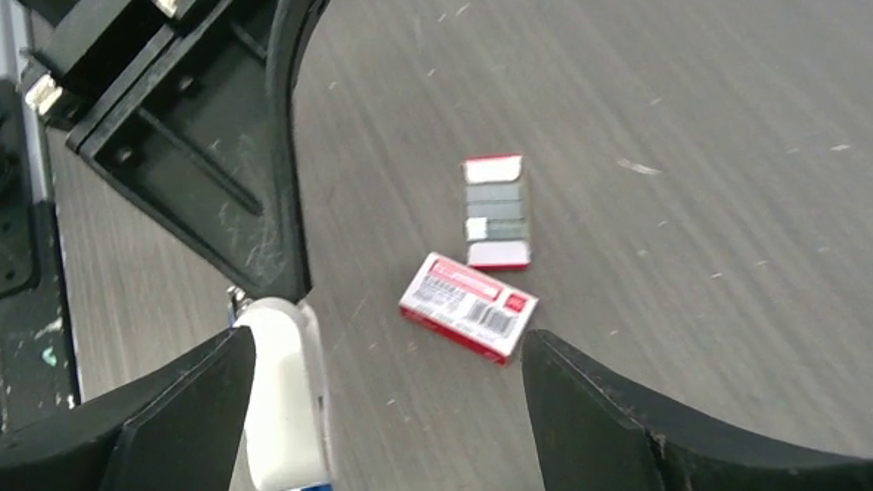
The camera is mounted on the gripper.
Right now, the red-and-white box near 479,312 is 18 cm from the gripper tips.
